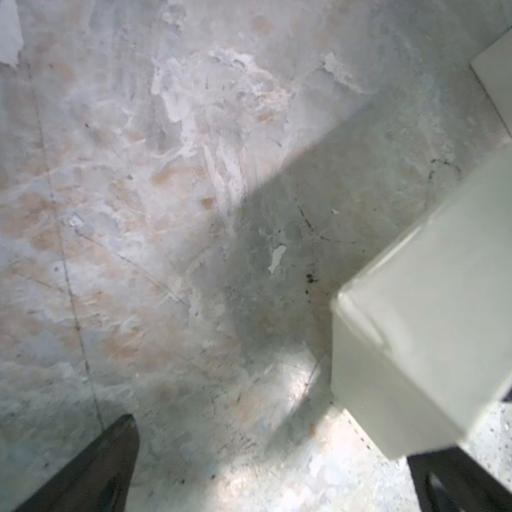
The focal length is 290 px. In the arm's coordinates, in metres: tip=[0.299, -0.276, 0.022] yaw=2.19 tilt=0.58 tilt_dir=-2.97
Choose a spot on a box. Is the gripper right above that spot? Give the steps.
Box: pixel (465, 301)
Where the gripper would land: (261, 404)
Gap right in the image ≈ 0.033 m
Gap up in the image ≈ 0.041 m
Image right, in the arm's axes = (cos(yaw), sin(yaw)) = (cos(2.19), sin(2.19)) = (-0.580, 0.814)
Image up, in the arm's axes = (-sin(yaw), cos(yaw)) = (-0.814, -0.580)
Move = gap right · image right + gap up · image up = 0.033 · (-0.580, 0.814) + 0.041 · (-0.814, -0.580) = (-0.053, 0.003) m
Target = tip + move = (0.299, -0.276) + (-0.053, 0.003) = (0.246, -0.273) m
Length of the move = √((-0.053)² + 0.003²) = 0.053 m
Lined up (within 0.02 m)? 0.053 ≥ 0.02, so no
